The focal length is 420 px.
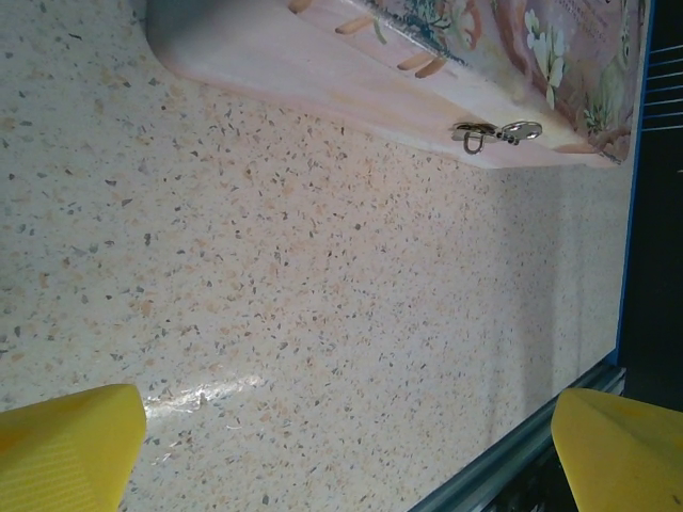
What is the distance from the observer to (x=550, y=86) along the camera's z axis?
0.519 feet

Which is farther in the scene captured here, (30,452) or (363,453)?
(363,453)

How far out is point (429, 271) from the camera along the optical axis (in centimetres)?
26.3

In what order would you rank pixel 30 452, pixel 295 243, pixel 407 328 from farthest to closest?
pixel 407 328 > pixel 295 243 > pixel 30 452

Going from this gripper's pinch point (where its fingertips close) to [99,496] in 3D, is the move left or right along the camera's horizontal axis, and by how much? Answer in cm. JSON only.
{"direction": "left", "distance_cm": 4.8}

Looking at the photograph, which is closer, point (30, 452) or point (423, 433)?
point (30, 452)

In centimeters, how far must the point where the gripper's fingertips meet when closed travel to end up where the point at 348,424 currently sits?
14.5

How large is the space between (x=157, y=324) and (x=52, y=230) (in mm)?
46

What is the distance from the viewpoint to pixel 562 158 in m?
0.22

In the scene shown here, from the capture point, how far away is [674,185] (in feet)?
1.95

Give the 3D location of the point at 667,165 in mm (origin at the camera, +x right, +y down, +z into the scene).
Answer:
(476, -131, 599)

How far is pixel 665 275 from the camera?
1.994ft

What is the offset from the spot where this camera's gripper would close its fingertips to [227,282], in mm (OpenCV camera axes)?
(-47, -23, 75)

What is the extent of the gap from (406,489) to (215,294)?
0.20 m

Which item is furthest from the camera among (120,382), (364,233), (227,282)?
(364,233)

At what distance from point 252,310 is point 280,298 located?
0.01 meters

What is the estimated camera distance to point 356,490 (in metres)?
0.24

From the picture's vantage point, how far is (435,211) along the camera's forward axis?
26.1cm

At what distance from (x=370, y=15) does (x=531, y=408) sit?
41.5 centimetres

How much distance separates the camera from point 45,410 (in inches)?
3.00

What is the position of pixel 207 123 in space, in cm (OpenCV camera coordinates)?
(-5.0, -5.0, 15.5)

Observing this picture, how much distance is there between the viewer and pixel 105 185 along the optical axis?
13.4cm

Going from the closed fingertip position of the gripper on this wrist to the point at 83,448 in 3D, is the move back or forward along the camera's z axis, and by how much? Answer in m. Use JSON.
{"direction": "back", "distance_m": 0.019}

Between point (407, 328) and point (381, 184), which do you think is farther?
point (407, 328)

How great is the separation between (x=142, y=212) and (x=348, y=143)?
10.3 centimetres

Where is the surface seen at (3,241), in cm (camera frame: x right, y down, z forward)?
(-9.7, -0.4, 11.8)

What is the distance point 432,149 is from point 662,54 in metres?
0.59
